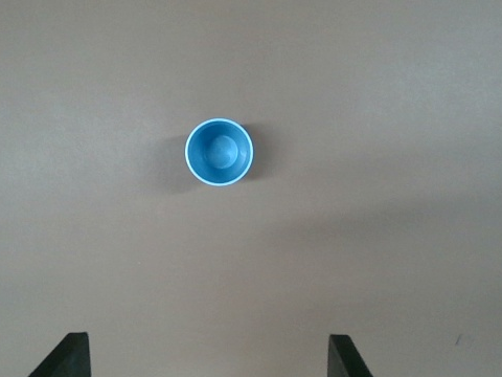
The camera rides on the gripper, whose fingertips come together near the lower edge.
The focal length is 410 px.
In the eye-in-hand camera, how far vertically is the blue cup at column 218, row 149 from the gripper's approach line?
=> 103 millimeters up
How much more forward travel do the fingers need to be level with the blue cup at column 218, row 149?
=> about 371 millimeters
